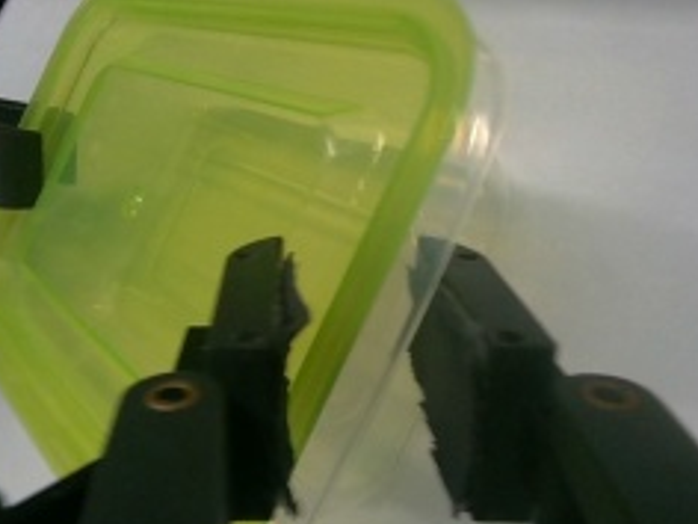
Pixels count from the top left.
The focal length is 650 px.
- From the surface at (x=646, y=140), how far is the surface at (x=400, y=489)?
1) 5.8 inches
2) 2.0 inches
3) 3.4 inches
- 3
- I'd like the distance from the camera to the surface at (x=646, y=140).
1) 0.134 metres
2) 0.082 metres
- 1
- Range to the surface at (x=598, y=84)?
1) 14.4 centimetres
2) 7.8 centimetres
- 1
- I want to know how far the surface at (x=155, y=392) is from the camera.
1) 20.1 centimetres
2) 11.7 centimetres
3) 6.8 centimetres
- 3
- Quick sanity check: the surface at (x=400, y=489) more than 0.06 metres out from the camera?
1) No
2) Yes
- 2
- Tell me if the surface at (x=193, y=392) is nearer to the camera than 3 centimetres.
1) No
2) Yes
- 1
